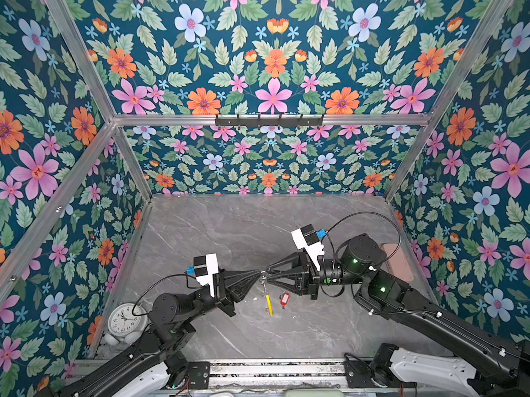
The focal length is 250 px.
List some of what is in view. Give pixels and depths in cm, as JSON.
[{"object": "black hook rail", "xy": [259, 121], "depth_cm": 93.4}, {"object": "aluminium front rail", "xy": [295, 374], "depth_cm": 76.8}]
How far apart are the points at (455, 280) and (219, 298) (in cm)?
84.9
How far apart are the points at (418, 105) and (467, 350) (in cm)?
84.6
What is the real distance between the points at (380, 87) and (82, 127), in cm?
100.8
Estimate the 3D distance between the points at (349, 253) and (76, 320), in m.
0.851
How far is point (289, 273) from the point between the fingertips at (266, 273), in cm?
5.5
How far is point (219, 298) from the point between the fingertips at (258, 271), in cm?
10.1
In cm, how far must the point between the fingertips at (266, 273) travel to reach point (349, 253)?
17.6
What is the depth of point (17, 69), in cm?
59.8
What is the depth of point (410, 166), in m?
1.103
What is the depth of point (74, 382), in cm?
45.5
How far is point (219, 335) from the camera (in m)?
0.837
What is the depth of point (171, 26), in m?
0.734
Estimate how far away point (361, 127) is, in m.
1.001
